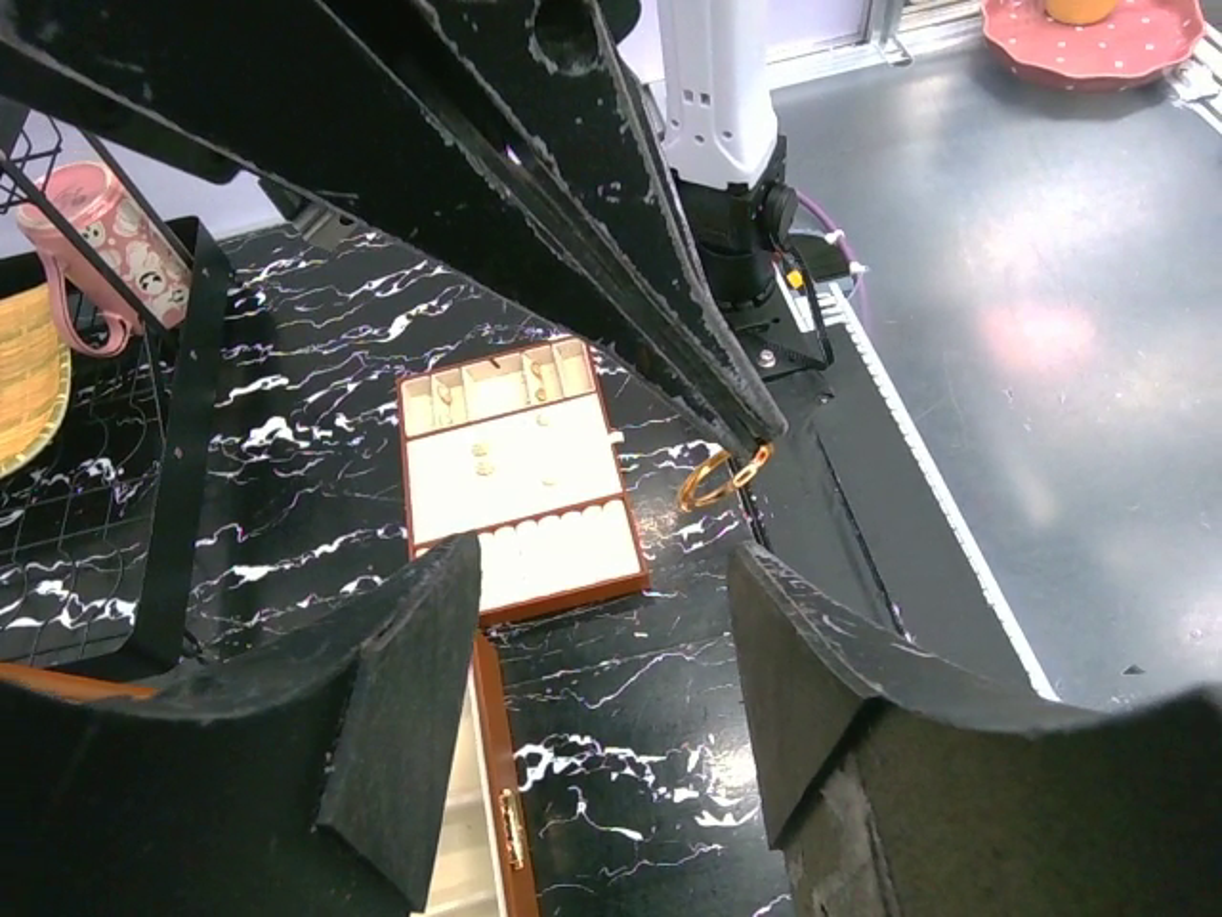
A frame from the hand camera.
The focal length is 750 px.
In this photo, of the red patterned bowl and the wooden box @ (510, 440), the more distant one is the red patterned bowl.
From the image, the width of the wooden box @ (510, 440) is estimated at 6.0 in.
